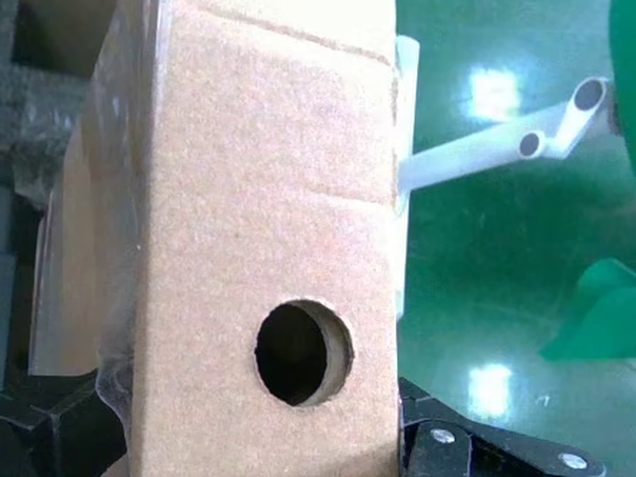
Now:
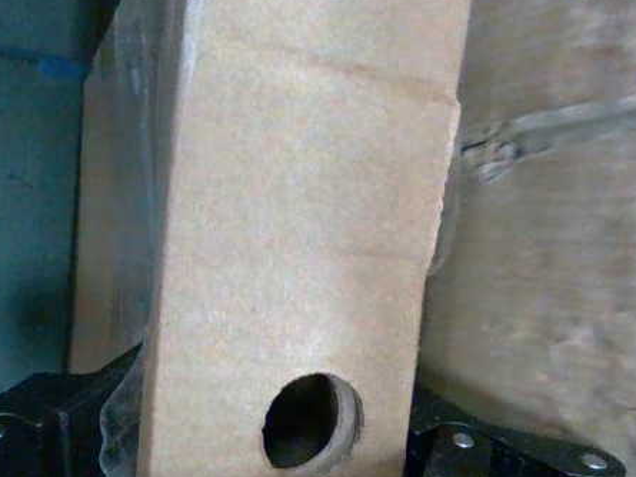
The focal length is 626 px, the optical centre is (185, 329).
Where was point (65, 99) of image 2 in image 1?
[5, 269]
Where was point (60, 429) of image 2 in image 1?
on the gripper
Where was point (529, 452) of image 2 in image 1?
on the gripper
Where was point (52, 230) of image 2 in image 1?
out of view
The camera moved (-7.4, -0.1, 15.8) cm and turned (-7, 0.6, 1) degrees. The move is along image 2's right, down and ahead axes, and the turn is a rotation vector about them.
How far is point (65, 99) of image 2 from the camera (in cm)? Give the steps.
Match in image 1: (5, 269)
Lens distortion: small
Without the rotation = (5, 269) rotated by (7, -0.6, -1) degrees = (-7, 194)
Parallax in y = 194 − 99 = 95 px
Pixels from centre = 194 − 329 = -135 px
Depth = (focal length × move down − pixels from centre × move ahead) / parallax = (626 × (-0.1) − (-135) × 15.8) / 95 = (-62.6 − (-2133)) / 95 = 2070.4 / 95 = 21.8 cm
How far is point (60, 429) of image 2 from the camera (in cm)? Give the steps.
Match in image 1: it moves with the camera, so can't triangulate
Estimated depth ≈ 11.5 cm
